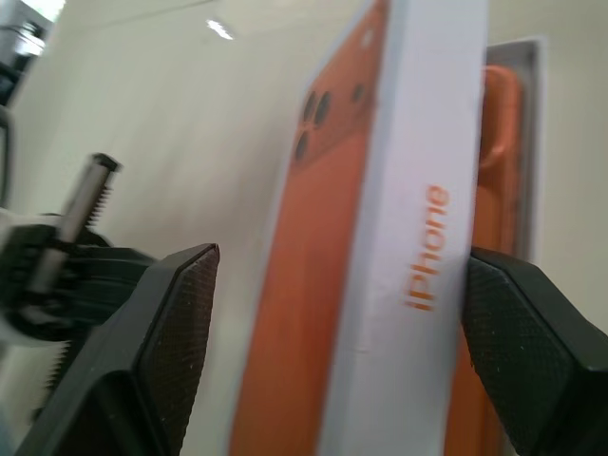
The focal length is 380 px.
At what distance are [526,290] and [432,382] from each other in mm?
27

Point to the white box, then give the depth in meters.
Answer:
(535, 66), 0.158 meters

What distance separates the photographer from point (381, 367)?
3.02 inches

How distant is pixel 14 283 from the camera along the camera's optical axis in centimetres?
14.9

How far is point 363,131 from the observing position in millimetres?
97

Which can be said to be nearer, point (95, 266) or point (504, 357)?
point (504, 357)

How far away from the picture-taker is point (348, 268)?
0.083 m

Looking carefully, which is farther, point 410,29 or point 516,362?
point 410,29

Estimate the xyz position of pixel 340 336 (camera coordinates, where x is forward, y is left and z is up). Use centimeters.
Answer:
(7.9, -0.9, -2.3)

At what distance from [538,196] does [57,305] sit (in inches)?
7.82

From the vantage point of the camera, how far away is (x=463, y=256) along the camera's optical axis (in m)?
0.087

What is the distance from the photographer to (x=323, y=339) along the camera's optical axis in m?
0.088

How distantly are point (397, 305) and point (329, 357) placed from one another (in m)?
0.019

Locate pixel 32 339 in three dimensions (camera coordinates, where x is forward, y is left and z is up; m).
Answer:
(0.157, 0.113, -0.047)

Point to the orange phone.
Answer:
[501,180]

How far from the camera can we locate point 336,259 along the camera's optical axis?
9.1 centimetres

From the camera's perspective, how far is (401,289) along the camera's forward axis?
81 mm

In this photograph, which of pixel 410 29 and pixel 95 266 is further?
pixel 95 266

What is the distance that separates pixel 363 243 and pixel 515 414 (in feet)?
0.141
